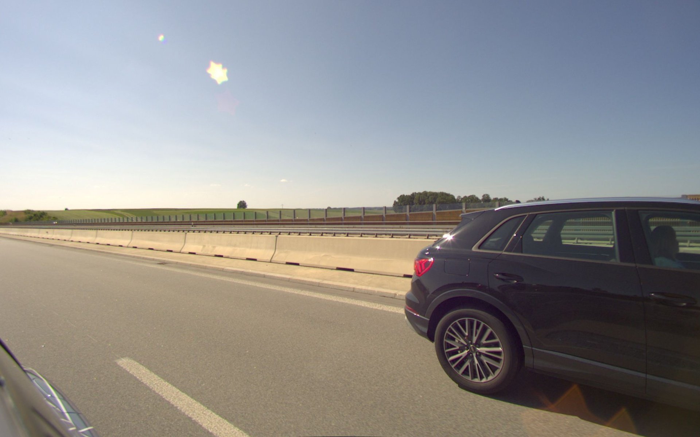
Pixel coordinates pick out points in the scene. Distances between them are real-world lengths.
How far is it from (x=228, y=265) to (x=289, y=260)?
207 cm

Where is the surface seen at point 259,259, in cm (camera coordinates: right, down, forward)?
(-269, 130, 1143)

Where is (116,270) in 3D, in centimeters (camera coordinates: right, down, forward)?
(-736, 166, 1170)

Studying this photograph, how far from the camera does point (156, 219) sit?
5250cm

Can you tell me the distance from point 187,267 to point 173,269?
42 cm

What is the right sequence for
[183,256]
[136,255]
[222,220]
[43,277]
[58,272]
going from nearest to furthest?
[43,277] < [58,272] < [183,256] < [136,255] < [222,220]

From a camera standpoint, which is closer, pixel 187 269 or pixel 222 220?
pixel 187 269

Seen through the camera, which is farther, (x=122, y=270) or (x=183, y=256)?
(x=183, y=256)

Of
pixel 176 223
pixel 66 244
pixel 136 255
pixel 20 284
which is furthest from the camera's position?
pixel 176 223

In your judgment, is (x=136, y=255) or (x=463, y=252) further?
(x=136, y=255)

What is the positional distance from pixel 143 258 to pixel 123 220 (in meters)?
55.7

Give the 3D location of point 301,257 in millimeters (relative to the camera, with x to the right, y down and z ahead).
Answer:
(-1221, 1102, 10225)

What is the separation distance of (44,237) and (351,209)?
38.9 metres

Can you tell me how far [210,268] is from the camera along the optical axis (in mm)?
11156

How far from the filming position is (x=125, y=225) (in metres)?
60.4

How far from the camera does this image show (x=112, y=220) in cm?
6580

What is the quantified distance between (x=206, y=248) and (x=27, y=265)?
658 centimetres

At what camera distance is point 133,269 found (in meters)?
11.7

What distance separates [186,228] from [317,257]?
38478mm

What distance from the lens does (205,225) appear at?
141ft

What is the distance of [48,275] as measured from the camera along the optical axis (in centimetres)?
1078

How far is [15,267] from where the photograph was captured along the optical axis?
518 inches

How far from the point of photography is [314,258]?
32.5 feet
